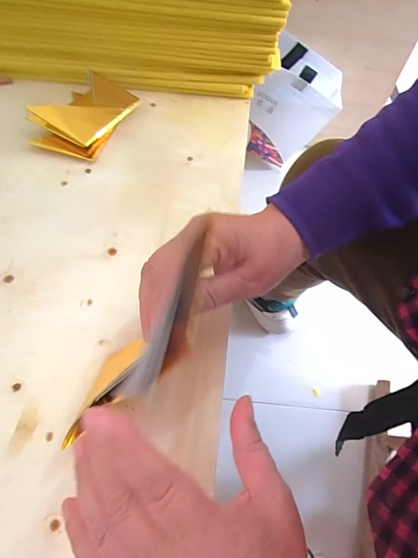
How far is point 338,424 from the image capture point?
2.190ft

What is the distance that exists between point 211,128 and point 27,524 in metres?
0.411

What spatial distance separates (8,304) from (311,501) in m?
0.583

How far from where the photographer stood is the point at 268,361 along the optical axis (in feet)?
2.389

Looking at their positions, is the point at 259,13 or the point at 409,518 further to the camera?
the point at 259,13

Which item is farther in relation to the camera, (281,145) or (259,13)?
(281,145)

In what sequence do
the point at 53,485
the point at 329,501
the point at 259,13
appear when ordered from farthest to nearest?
the point at 329,501 → the point at 259,13 → the point at 53,485

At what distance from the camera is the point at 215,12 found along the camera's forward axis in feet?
1.283

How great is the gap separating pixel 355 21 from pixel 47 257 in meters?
0.843

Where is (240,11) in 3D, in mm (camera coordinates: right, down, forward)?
(33, -284, 389)

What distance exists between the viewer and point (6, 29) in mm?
416

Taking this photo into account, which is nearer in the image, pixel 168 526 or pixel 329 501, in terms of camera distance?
pixel 168 526

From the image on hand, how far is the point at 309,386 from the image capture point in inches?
28.04

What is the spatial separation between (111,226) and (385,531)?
332mm

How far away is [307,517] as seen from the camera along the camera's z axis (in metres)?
0.605

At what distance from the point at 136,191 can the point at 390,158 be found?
9.16 inches

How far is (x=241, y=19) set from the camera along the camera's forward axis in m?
0.395

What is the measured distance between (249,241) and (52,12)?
0.377 meters

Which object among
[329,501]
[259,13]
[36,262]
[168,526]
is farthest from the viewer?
[329,501]

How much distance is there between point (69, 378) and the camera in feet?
0.934

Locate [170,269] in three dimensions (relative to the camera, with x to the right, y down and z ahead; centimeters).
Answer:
(-2.4, -0.6, 22.8)

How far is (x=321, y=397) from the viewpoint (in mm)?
705

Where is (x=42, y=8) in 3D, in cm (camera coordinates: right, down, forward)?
(-18.2, -29.5, 39.9)
